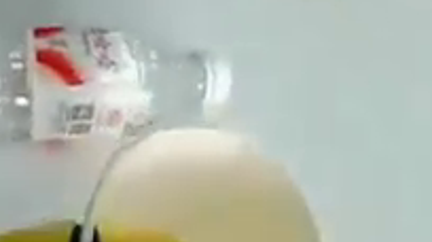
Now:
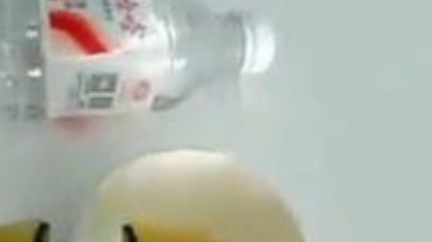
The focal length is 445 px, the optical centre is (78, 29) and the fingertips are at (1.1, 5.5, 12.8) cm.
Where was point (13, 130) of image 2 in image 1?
[3, 150]
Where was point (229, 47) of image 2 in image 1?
[192, 82]
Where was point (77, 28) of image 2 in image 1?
[59, 63]
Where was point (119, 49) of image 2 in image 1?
[96, 82]
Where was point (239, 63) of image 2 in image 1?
[201, 95]
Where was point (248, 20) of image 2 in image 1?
[209, 58]
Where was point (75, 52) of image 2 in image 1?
[57, 84]
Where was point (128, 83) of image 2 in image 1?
[103, 112]
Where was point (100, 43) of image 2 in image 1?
[79, 76]
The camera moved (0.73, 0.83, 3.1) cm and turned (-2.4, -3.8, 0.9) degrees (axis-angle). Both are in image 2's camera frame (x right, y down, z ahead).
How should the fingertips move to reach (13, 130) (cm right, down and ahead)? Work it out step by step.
Same point in image 1: (3, 150)
Lens distortion: small
Corrected for the turn = (3, 150) rotated by (2.4, 3.8, -0.9) degrees = (35, 130)
Shift in x = 35 - 13 = 22 px
Pixels from centre = 35 - 78 = -43 px
Depth = (focal length * move right - pixels from centre * move ahead) / shift = (445 * 0.73 - (-43) * 3.1) / 22 = (324.85 - (-133.3)) / 22 = 458.15 / 22 = 20.8 cm
Right of the camera = (x - centre x) * depth / focal length = (13 - 78) * 20.8 / 445 = -3.0 cm
Down from the camera = (y - centre y) * depth / focal length = (130 - 29) * 20.8 / 445 = 4.7 cm
From the fingertips = (right, down, depth) - fingertips = (-3.0, 4.7, 20.8) - (1.1, 5.5, 12.8) = (-4.1, -0.8, 8.0) cm
Between the fingers? no
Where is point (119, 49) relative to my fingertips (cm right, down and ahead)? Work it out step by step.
Same point in image 1: (96, 82)
Lens distortion: small
Corrected for the turn = (96, 82) rotated by (2.4, 3.8, -0.9) degrees = (126, 63)
Shift in y = 63 - 49 = 14 px
Pixels from centre = 63 - 29 = 34 px
Depth = (focal length * move down - pixels from centre * move ahead) / shift = (445 * 0.83 - 34 * 3.1) / 14 = (369.35 - 105.4) / 14 = 263.95 / 14 = 18.9 cm
Right of the camera = (x - centre x) * depth / focal length = (119 - 78) * 18.9 / 445 = 1.7 cm
Down from the camera = (y - centre y) * depth / focal length = (49 - 29) * 18.9 / 445 = 0.8 cm
From the fingertips = (right, down, depth) - fingertips = (1.7, 0.8, 18.9) - (1.1, 5.5, 12.8) = (0.6, -4.7, 6.1) cm
Between the fingers? no
